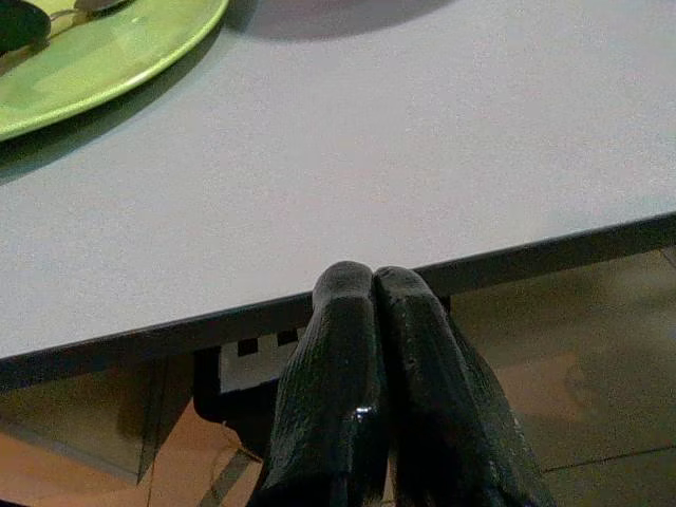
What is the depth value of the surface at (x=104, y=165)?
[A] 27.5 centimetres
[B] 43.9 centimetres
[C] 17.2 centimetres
C

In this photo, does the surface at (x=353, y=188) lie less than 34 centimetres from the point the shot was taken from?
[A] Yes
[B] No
A

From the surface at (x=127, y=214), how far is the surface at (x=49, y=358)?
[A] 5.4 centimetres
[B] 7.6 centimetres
A

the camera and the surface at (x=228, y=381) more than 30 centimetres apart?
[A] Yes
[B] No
A

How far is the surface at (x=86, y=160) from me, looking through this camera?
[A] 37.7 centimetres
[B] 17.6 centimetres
B

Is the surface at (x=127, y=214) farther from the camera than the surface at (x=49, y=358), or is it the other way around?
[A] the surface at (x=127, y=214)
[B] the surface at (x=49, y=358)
A

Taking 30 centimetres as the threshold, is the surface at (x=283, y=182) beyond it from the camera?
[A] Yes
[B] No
B

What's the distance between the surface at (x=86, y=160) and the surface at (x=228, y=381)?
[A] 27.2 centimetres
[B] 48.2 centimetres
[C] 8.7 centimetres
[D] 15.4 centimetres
B

